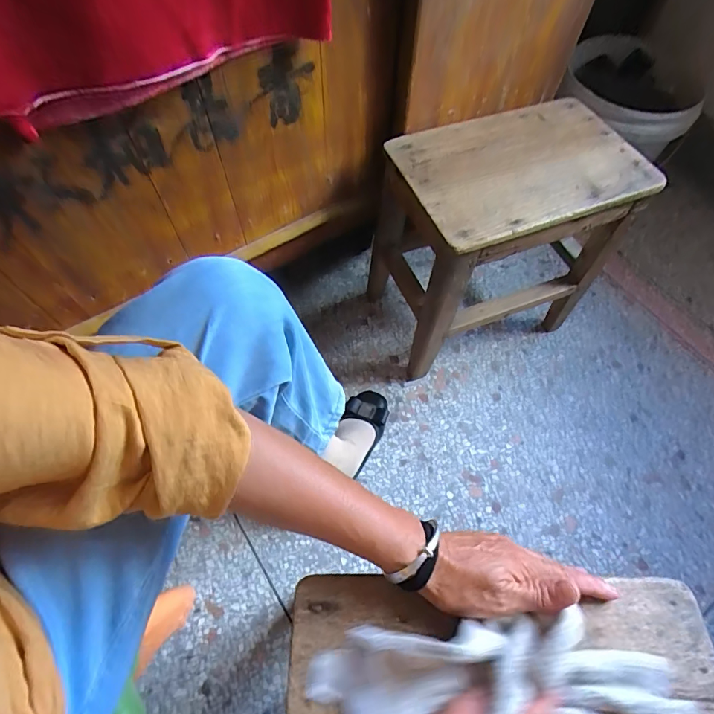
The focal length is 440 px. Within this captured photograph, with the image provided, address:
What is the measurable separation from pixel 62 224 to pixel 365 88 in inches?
15.38

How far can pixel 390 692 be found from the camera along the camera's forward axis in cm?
29.6

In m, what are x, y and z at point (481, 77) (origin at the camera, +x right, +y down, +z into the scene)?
(0.177, -0.398, 0.623)

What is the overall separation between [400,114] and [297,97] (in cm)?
15.9

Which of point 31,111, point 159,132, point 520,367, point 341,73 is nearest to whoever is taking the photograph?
point 31,111

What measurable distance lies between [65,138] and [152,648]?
1.844ft

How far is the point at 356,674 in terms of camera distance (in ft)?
0.967

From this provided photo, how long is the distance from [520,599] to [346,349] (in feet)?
1.879

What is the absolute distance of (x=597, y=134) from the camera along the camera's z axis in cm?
62.1

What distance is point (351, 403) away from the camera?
29.02 inches

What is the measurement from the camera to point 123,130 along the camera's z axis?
0.414m

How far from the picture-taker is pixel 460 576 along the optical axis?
30.4 centimetres

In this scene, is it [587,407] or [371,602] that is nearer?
[371,602]

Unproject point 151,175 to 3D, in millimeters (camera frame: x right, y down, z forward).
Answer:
(-222, -196, 472)

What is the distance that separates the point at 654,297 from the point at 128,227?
985mm

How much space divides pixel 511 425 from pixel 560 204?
0.384 meters

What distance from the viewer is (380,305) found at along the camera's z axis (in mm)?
893

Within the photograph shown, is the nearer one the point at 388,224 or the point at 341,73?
the point at 341,73

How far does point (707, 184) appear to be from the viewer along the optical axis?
1.040 metres

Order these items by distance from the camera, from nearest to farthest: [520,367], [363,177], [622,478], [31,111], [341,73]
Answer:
[31,111] < [341,73] < [363,177] < [622,478] < [520,367]

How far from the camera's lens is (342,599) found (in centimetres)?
32.7

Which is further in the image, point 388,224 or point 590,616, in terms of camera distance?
point 388,224

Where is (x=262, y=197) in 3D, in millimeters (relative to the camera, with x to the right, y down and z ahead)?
(-128, -217, 595)
